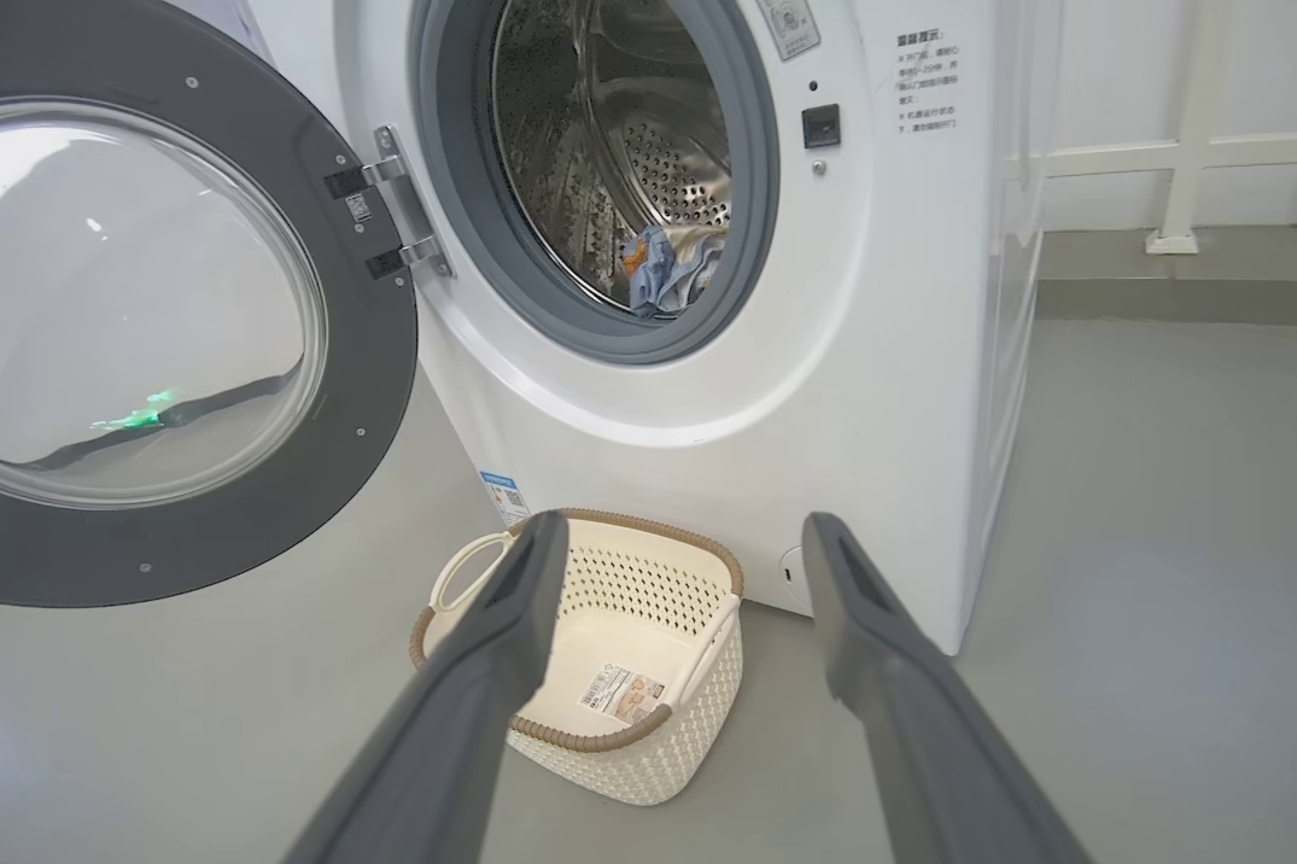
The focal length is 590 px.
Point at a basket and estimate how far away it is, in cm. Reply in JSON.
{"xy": [664, 617], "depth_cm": 62.1}
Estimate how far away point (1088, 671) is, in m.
0.473
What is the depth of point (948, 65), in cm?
27.2
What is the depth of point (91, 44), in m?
0.352
